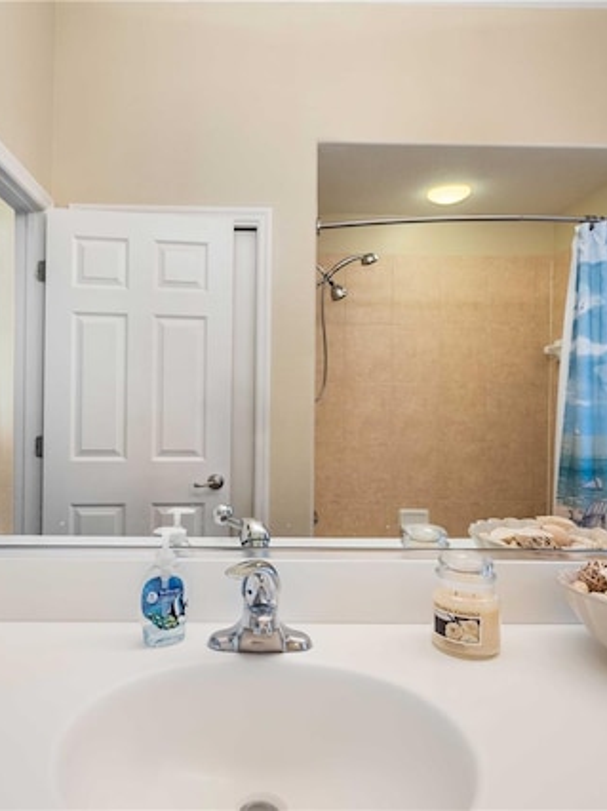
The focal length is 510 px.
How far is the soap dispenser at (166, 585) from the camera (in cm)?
75.5
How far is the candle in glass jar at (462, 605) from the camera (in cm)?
73.3
